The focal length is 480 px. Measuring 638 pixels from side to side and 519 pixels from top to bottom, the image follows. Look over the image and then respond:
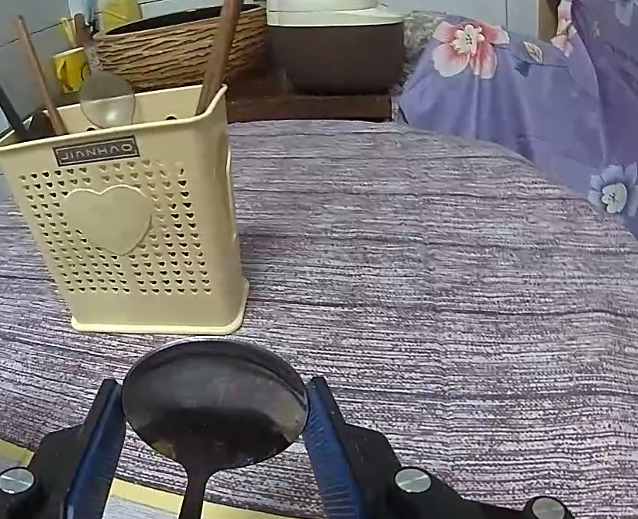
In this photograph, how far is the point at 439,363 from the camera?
29.4cm

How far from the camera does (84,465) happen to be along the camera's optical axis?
76 mm

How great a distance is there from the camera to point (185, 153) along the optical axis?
0.241 meters

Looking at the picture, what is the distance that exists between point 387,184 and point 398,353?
0.766 feet

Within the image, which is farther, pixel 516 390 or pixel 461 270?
pixel 461 270

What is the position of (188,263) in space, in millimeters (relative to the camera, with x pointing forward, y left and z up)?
(292, 81, -2)

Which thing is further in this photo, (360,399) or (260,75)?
(260,75)

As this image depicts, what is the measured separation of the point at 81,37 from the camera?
1.051 m

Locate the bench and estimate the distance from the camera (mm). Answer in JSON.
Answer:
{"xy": [446, 265], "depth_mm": 376}

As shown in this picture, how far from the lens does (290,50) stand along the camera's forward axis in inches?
29.08

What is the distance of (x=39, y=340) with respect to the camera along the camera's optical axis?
0.317 metres

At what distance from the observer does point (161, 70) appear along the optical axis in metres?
0.787

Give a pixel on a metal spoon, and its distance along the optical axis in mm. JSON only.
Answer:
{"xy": [213, 413], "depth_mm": 102}

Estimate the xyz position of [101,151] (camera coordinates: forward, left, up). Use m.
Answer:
(0.238, 0.117, 0.061)

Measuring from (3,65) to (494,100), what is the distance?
992mm

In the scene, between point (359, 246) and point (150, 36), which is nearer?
point (359, 246)

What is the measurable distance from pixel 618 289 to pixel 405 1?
3.336 feet

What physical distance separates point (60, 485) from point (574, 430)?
269 mm

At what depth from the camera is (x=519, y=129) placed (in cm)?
73.3
